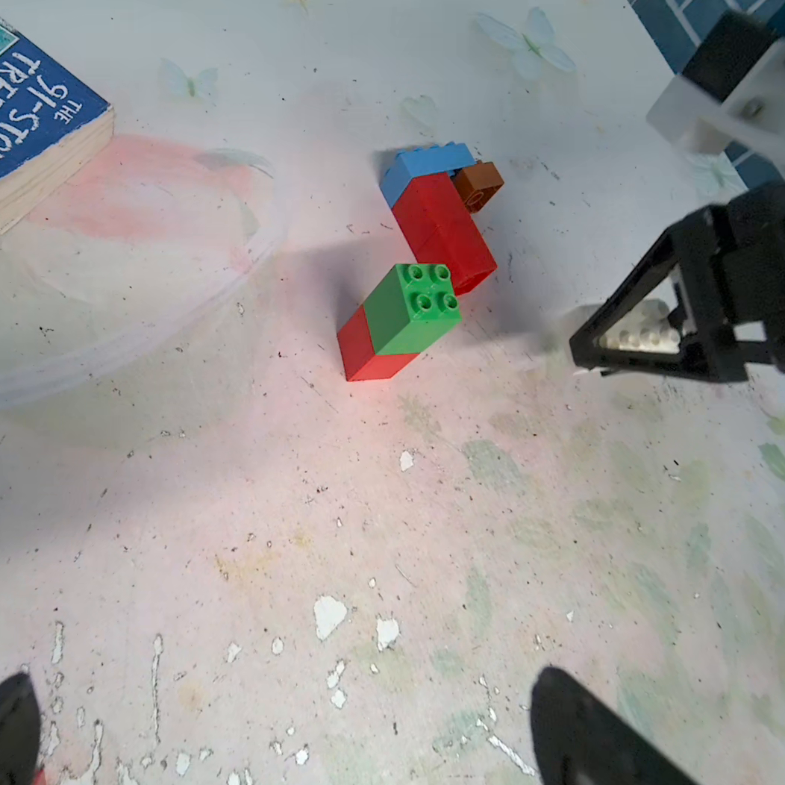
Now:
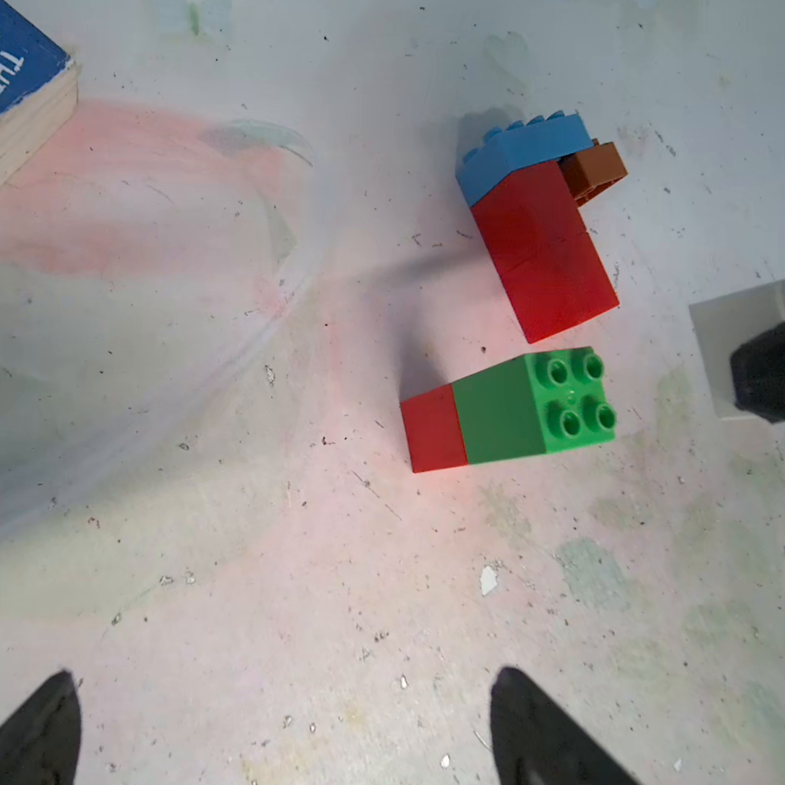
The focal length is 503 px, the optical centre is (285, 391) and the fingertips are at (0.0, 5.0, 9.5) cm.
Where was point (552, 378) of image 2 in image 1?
[413, 278]
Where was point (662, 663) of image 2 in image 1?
[555, 538]
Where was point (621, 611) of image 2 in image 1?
[517, 496]
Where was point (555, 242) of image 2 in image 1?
[447, 225]
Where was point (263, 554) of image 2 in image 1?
[234, 424]
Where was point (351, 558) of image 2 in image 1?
[299, 434]
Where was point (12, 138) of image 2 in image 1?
[73, 150]
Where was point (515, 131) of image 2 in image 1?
[415, 153]
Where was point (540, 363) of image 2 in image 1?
[405, 269]
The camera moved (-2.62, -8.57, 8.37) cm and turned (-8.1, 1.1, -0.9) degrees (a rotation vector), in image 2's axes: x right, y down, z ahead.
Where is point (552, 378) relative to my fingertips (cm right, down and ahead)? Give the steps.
Match in image 1: (413, 278)
Lens distortion: small
With the camera's turn undone = (413, 278) rotated by (8.1, -1.1, 0.9) degrees = (410, 203)
Parallax in y = 203 - 378 = -175 px
Pixels from centre = 203 - 391 = -188 px
Depth = (focal length * move down - pixels from centre * move ahead) / parallax = (503 * (-8.57) - (-188) * 8.37) / (-175) = (-4310.71 - (-1573.56)) / (-175) = -2737.15 / (-175) = 15.6 cm
Right of the camera = (x - centre x) * depth / focal length = (552 - 285) * 15.6 / 503 = 8.3 cm
Down from the camera = (y - centre y) * depth / focal length = (378 - 391) * 15.6 / 503 = -0.4 cm
Offset = (right, down, depth) - fingertips = (8.3, -0.4, 15.6) - (0.0, 5.0, 9.5) = (8.3, -5.4, 6.1) cm
Between the fingers? no
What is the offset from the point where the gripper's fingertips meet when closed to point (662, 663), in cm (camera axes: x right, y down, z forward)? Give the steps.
Match in image 1: (555, 538)
Lens distortion: small
With the camera's turn undone = (555, 538) rotated by (8.1, -1.1, 0.9) degrees = (533, 466)
Parallax in y = 466 - 663 = -197 px
Pixels from centre = 466 - 391 = 75 px
Depth = (focal length * move down - pixels from centre * move ahead) / parallax = (503 * (-8.57) - 75 * 8.37) / (-197) = (-4310.71 - 627.75) / (-197) = -4938.46 / (-197) = 25.1 cm
Right of the camera ≈ 19.0 cm
Down from the camera ≈ 12.7 cm
Offset = (right, down, depth) - fingertips = (19.0, 12.7, 25.1) - (0.0, 5.0, 9.5) = (19.0, 7.7, 15.6) cm
Between the fingers? no
